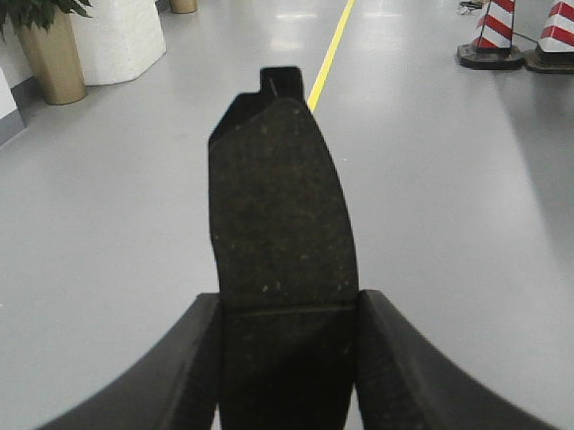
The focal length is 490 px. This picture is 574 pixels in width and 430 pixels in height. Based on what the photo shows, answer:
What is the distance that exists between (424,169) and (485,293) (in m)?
0.748

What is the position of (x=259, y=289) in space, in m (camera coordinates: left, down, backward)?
(0.007, 0.018, -0.119)

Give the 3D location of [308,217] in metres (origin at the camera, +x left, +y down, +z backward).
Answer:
(-0.005, 0.001, -0.119)

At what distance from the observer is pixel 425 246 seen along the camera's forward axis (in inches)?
67.27

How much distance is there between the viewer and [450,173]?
2.085 metres

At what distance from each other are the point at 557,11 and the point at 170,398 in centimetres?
340.9

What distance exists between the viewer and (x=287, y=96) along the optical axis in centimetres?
12.3

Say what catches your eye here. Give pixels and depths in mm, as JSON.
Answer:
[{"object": "potted plant", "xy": [47, 35], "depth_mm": 2647}]

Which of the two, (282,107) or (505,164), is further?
(505,164)

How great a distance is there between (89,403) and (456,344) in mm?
1423

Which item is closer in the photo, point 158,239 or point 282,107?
point 282,107

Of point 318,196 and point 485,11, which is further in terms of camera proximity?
point 485,11

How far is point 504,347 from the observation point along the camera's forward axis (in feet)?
4.446

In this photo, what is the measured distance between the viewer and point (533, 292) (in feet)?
4.972

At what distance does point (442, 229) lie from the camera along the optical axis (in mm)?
1781

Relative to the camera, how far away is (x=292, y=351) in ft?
0.388

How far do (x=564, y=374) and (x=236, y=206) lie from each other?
1435 mm

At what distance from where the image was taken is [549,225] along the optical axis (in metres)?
1.778
